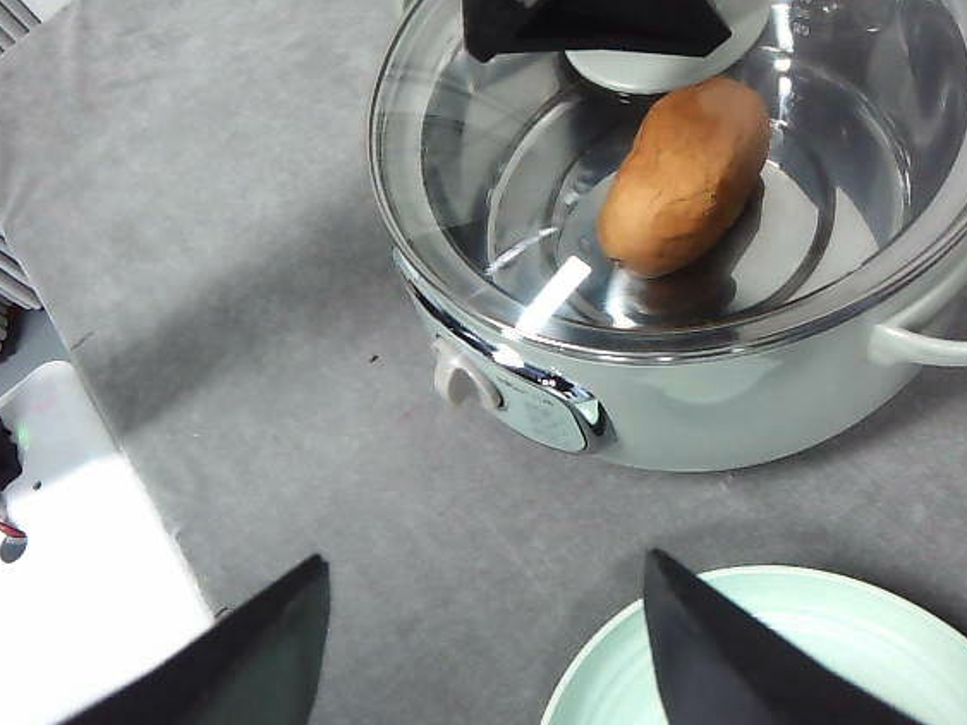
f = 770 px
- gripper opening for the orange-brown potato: 0.055 m
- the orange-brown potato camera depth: 0.316 m
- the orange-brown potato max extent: 0.089 m
